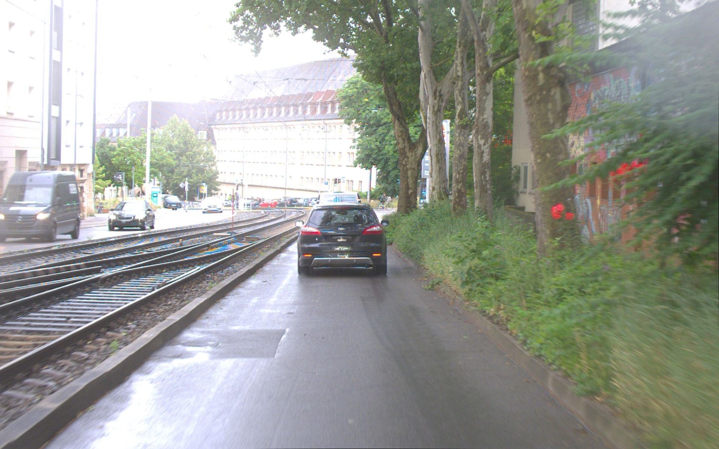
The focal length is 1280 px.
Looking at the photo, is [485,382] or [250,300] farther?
[250,300]

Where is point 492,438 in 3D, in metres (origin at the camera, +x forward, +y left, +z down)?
(7.89, -0.83, 1.34)

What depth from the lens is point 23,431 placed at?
7.22m

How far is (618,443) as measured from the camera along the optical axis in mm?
7684

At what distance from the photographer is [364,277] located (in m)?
24.6

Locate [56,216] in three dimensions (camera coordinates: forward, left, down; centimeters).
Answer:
(4557, 1067, -12)

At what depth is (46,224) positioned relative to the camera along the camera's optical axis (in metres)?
45.3

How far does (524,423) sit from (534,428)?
0.89ft

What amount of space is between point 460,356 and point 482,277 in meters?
5.67

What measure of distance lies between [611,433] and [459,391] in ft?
6.16

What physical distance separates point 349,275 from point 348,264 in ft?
2.41

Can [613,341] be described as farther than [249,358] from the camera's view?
No

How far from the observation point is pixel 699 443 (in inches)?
259

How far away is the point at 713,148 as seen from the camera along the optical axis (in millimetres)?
8692

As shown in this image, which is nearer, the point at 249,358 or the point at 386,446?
the point at 386,446

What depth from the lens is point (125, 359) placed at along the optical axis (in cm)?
1054

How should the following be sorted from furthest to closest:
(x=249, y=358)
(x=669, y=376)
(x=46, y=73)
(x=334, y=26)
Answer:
(x=46, y=73) > (x=334, y=26) > (x=249, y=358) > (x=669, y=376)

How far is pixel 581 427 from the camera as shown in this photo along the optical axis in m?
8.21

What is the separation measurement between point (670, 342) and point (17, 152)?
5748 centimetres

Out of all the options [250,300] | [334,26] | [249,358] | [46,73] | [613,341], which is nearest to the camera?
[613,341]

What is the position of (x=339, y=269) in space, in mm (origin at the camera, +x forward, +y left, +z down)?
(27053, 373, 1035)

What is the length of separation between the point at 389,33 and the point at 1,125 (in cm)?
1856

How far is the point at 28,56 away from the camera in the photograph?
209ft
